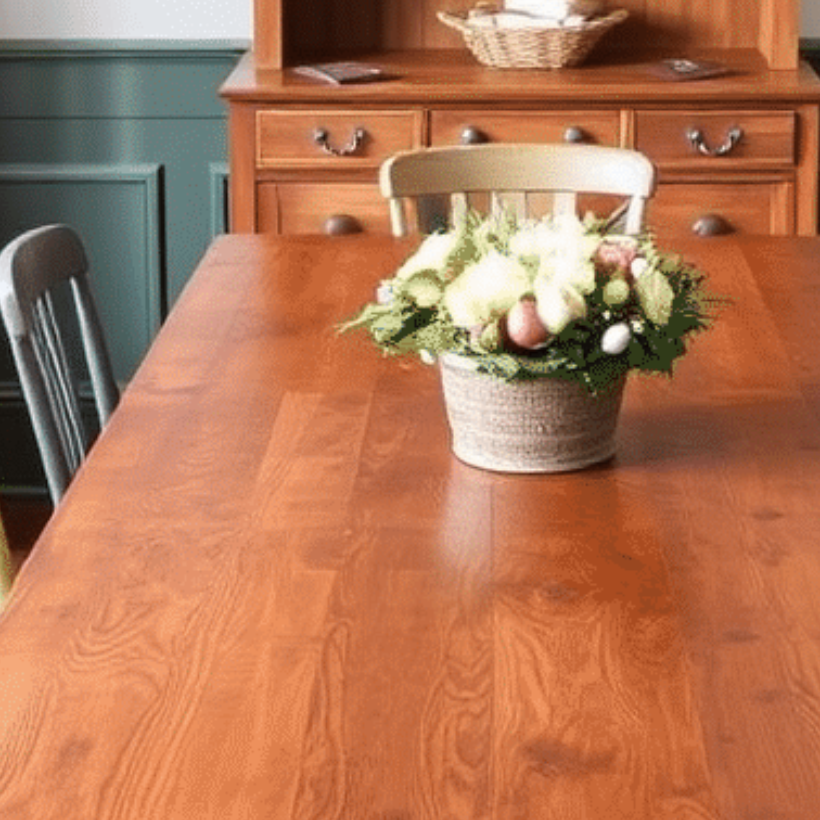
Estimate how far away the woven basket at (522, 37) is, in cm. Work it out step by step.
Edges: (438, 16), (624, 22)
Physical size ~ 37.2 cm
Apparent size = sqrt((624 - 438)**2 + (22 - 16)**2) = 186 px
Focal length ~ 2450 px
Depth = focal length * physical size / apparent size = 2450 * 37.2 / 186 = 490.0 cm
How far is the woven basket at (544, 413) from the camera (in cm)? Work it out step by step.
Edges: (444, 406), (617, 432)
Physical size ~ 20.1 cm
Apparent size = sqrt((617 - 444)**2 + (432 - 406)**2) = 175 px
Depth = focal length * physical size / apparent size = 2450 * 20.1 / 175 = 281.4 cm
